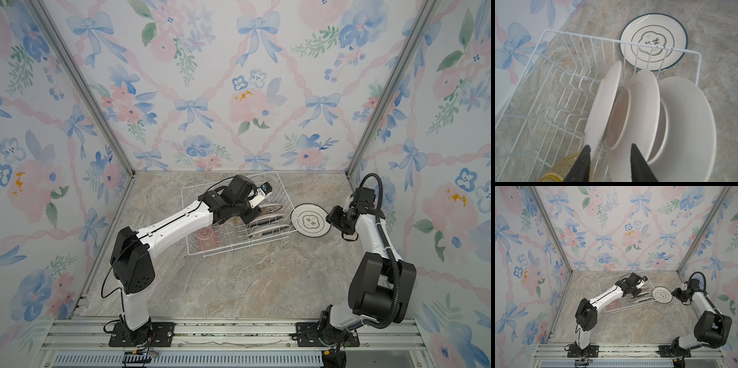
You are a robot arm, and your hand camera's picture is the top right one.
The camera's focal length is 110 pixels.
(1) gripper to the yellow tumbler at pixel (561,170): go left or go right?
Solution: For the yellow tumbler at pixel (561,170), it's left.
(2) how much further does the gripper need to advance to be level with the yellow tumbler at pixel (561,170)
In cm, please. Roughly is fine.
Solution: The yellow tumbler at pixel (561,170) is 4 centimeters ahead.
